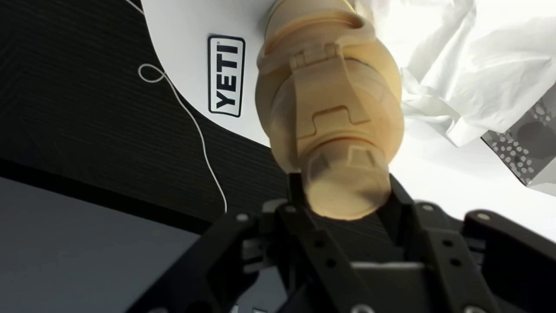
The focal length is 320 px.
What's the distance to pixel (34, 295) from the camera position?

approximately 1.071 meters

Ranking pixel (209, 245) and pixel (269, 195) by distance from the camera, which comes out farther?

pixel (269, 195)

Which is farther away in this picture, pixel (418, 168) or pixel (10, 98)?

pixel (10, 98)

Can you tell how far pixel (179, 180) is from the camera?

approximately 1.417 meters

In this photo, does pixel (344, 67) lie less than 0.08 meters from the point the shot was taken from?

no

